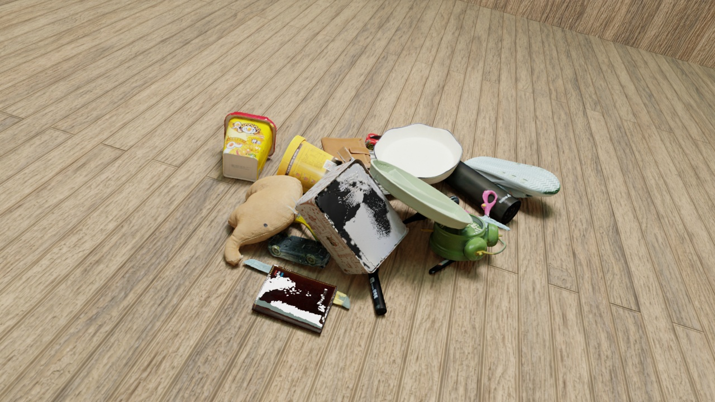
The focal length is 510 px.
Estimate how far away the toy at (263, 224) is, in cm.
97.4
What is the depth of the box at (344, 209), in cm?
97.5
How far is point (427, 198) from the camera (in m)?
0.986
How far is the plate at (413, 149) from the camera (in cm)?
121.1
